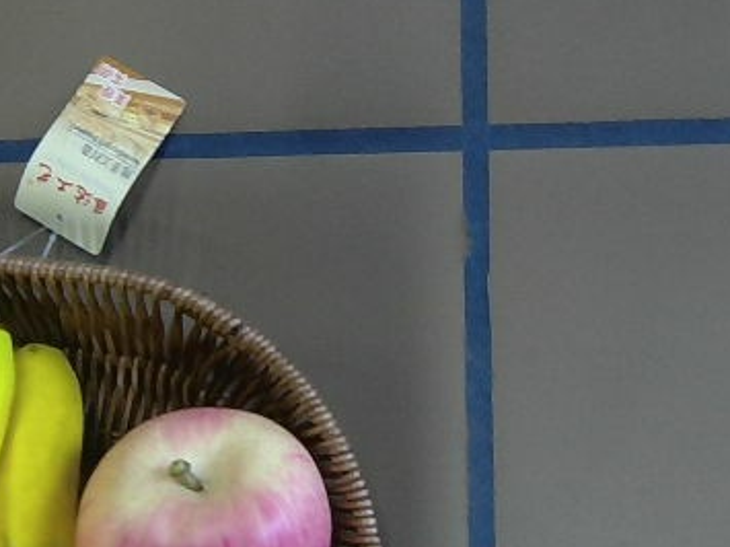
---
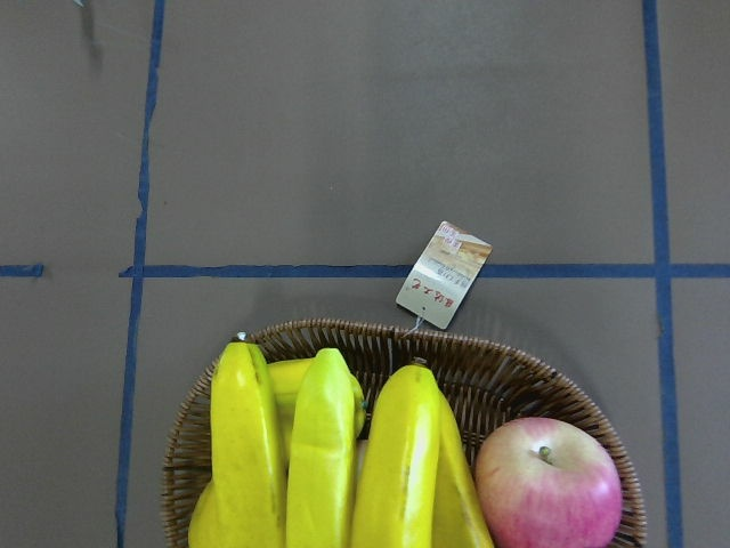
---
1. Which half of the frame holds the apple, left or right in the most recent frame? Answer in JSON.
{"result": "right"}
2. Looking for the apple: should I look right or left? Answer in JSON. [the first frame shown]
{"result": "left"}
